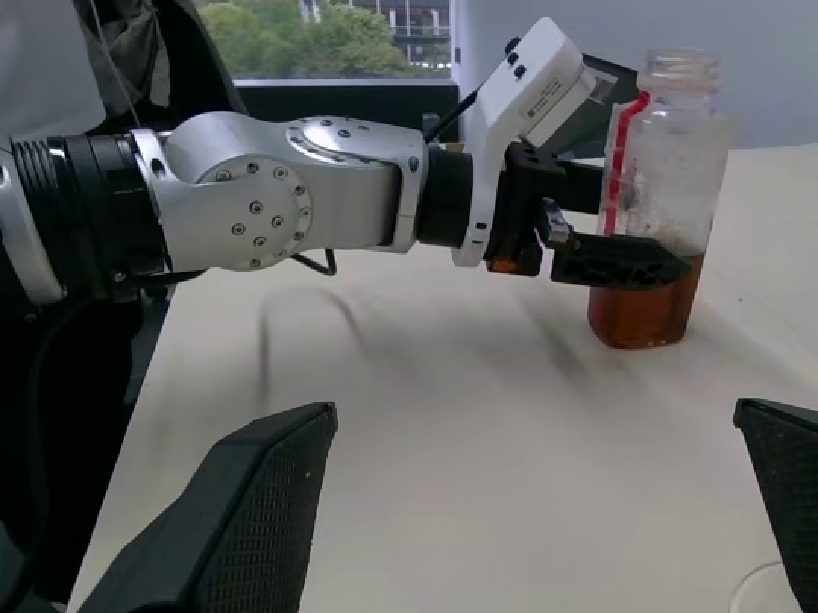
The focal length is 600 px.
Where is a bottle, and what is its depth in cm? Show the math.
Pixel: (670, 140)
Edge pixels: (619, 347), (692, 51)
Span in pixels = √((692 − 619)² + (347 − 51)²) = 305 px
Actual span ≈ 16.7 cm
Depth = focal length × actual span ÷ span in pixels = 600 × 16.7 ÷ 305 = 32.9 cm
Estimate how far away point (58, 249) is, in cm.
24.7
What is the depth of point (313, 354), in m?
0.372
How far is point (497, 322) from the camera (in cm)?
40.3
